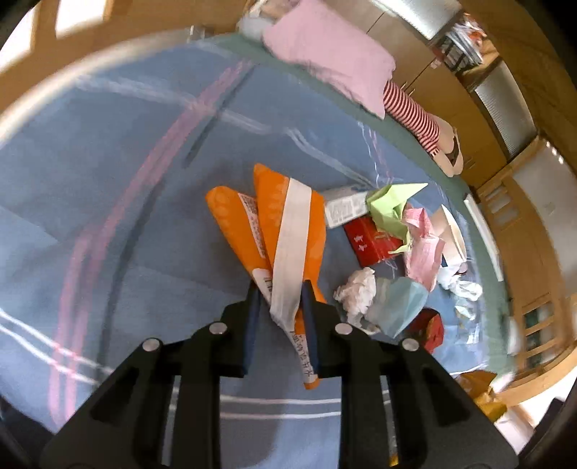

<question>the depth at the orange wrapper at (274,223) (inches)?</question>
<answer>5.4 in.</answer>
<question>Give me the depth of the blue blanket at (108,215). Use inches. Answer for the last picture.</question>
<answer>5.3 in.</answer>
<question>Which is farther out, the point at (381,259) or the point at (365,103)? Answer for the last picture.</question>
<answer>The point at (365,103).</answer>
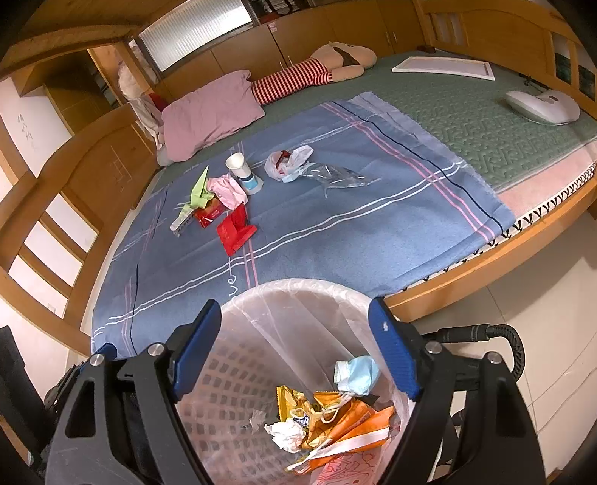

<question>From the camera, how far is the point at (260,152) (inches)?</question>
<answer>25.4 in.</answer>
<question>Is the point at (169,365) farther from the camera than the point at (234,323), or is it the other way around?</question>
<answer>The point at (234,323).</answer>
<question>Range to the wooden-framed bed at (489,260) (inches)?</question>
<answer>10.0 in.</answer>
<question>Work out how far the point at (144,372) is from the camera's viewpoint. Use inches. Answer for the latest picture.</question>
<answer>2.3 in.</answer>
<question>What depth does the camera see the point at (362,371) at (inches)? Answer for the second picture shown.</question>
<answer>9.4 in.</answer>
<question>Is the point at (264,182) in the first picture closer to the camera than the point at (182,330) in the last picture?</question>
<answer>Nope.</answer>
